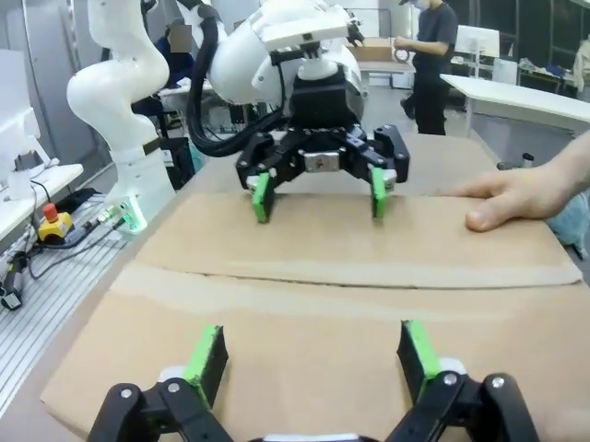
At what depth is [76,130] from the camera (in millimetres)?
2667

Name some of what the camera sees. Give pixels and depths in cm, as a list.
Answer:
- red-capped push button (53, 217): 69.2 cm

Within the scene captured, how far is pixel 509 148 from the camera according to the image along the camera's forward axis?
9.035ft

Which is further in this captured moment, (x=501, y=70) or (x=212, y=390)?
(x=501, y=70)

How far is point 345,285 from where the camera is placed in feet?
0.671

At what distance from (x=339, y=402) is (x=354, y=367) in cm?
3.0

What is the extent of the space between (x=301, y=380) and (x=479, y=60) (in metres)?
4.580

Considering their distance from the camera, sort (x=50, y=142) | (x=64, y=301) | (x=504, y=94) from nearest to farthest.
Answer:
(x=64, y=301) → (x=504, y=94) → (x=50, y=142)

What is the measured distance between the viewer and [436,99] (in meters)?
1.730

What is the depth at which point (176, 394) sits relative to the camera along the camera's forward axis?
0.094 m

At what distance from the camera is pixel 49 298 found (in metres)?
0.550

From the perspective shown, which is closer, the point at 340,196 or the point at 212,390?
the point at 212,390

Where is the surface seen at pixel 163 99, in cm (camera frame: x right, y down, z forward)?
(-94.8, -94.0, 214.3)

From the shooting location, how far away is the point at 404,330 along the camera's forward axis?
13.1 centimetres

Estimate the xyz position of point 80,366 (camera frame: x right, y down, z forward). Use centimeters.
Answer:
(-11.2, 7.1, 13.7)

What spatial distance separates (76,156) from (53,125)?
0.439m

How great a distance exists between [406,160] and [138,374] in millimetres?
249

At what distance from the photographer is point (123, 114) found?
577mm
